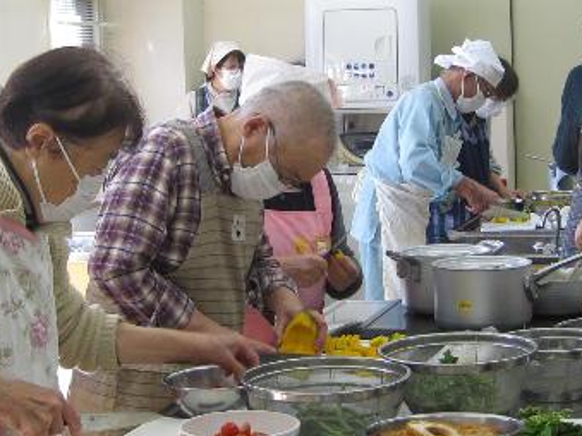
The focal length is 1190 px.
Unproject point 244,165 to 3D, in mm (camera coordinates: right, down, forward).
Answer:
(-96, -109, 2453)

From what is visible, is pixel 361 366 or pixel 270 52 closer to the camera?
pixel 361 366

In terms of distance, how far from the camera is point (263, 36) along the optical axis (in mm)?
7607

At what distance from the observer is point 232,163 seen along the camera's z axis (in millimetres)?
2463

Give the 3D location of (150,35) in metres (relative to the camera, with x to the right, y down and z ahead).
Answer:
(-0.89, -1.15, 7.44)

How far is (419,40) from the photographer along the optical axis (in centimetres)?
690

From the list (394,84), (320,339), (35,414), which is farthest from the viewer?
(394,84)

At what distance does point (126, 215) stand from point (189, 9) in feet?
17.4

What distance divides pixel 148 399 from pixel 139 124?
694 millimetres

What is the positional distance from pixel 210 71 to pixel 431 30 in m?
1.78

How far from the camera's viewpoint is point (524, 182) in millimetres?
7321

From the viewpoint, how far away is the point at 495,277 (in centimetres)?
278

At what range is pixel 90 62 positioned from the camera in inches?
74.5

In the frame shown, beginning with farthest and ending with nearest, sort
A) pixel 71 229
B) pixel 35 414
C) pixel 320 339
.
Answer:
pixel 320 339
pixel 71 229
pixel 35 414

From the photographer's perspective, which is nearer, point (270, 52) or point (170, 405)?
point (170, 405)

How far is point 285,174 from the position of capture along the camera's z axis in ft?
8.13

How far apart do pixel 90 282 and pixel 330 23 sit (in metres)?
4.68

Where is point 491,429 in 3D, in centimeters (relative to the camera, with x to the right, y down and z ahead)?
(31, 32, 182)

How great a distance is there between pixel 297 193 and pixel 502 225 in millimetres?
1292

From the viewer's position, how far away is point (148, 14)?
744cm

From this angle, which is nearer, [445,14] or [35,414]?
[35,414]

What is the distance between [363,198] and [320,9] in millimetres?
1987

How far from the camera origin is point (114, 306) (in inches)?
98.1
